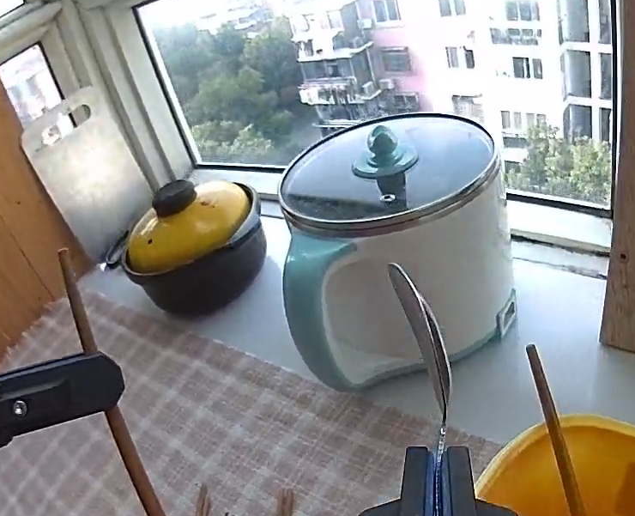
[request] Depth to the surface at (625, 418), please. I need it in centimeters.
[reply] about 31.5 cm
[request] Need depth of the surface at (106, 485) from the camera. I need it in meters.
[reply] about 0.419 m
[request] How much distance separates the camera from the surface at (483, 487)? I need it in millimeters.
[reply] about 181 mm
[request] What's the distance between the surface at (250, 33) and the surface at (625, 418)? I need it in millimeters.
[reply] about 570 mm
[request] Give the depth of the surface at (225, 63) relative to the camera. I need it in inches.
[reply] about 26.2 in
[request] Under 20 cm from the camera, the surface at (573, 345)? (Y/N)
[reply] N
